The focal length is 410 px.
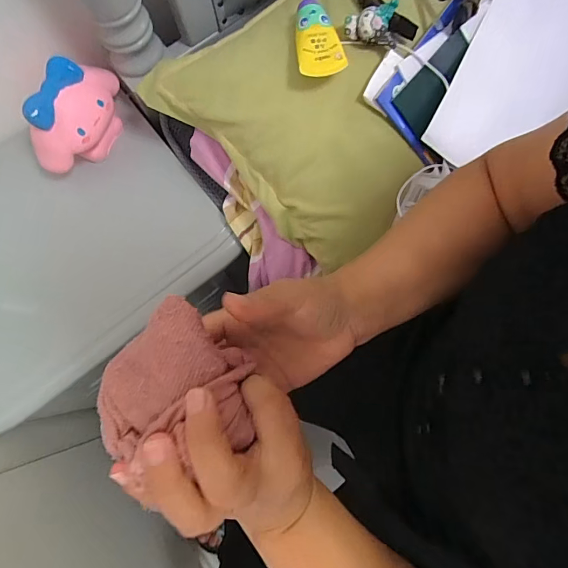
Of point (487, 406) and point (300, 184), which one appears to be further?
point (300, 184)

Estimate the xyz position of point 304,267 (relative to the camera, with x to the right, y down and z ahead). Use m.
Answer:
(0.029, -0.026, 0.597)

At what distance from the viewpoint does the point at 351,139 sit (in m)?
0.48

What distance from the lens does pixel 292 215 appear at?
542 millimetres

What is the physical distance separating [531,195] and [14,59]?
2.307ft

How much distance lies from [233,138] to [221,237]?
0.17 metres

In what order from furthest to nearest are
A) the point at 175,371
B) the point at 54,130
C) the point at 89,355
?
the point at 89,355 → the point at 54,130 → the point at 175,371

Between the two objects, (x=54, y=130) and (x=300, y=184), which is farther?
(x=54, y=130)

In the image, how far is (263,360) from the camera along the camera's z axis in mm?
320

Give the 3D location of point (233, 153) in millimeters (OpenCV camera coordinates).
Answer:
(-68, -175, 540)

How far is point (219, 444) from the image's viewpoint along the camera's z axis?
0.662 ft

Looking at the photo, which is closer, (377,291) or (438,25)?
(377,291)

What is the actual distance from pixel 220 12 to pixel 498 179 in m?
0.51

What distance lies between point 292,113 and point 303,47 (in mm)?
72

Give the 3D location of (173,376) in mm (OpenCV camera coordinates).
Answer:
(-58, 48, 222)

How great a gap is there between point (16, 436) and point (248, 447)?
57.0cm

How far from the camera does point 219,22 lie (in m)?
0.62

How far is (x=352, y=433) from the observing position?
0.53 meters

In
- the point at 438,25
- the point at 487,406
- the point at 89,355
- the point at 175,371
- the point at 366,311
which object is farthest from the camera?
the point at 89,355

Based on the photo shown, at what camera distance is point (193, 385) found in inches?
8.78

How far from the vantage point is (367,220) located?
1.685 ft

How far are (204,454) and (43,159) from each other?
0.57 meters

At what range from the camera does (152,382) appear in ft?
0.72
